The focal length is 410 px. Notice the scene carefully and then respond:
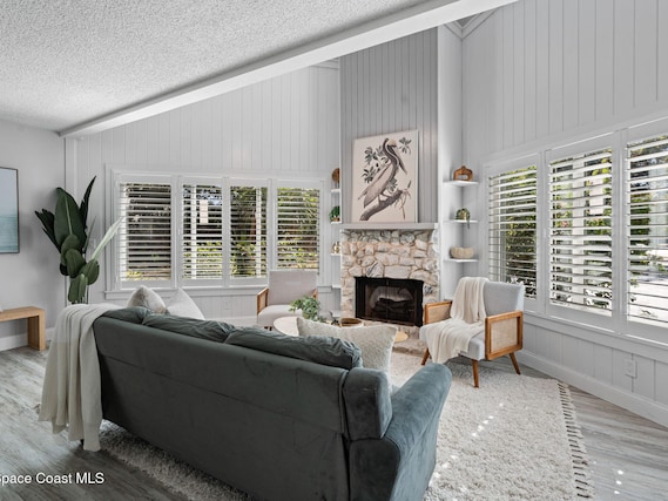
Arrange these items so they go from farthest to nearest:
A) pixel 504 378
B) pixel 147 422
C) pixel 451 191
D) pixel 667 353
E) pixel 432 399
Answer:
pixel 451 191
pixel 504 378
pixel 667 353
pixel 147 422
pixel 432 399

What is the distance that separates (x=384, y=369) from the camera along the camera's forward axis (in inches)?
82.2

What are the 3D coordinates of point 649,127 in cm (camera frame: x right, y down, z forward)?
(235, -92, 316)

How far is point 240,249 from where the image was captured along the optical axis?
605 centimetres

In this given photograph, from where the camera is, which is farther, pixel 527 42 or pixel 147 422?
pixel 527 42

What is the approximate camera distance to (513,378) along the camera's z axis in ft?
13.0

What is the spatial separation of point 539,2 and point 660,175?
2.15 m

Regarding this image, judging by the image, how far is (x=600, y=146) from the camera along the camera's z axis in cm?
357

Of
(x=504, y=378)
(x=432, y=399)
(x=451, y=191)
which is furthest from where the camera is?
(x=451, y=191)

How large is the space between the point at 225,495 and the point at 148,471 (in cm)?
55

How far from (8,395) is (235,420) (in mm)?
2722

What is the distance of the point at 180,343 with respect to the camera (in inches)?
83.7

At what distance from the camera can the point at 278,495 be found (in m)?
1.87

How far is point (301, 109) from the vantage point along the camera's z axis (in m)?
6.29

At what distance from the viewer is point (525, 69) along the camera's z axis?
4.33 meters

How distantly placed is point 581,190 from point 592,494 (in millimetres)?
2605

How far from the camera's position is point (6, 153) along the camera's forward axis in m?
4.80

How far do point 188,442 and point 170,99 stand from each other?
3.23m

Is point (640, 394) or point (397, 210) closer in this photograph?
point (640, 394)

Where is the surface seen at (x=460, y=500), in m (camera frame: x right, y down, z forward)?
(0.64, 1.27, 2.12)

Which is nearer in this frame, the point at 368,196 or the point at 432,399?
the point at 432,399

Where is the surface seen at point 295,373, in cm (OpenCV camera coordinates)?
(-17, 52, 173)

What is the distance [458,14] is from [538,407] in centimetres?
292
